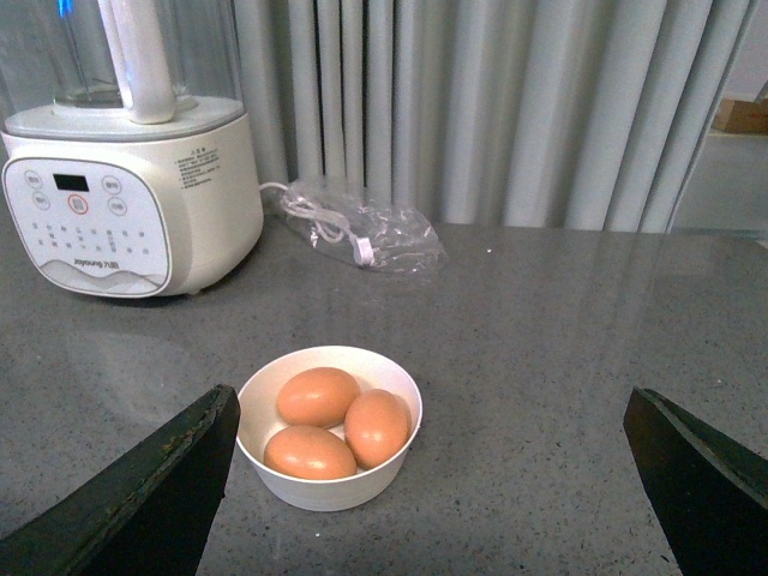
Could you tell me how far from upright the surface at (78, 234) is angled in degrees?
Approximately 0°
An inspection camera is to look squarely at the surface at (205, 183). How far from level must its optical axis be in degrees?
Approximately 3°
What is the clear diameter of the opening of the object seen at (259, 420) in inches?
Approximately 4.3 inches
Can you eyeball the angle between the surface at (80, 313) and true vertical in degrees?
Approximately 90°
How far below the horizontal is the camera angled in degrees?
Approximately 30°
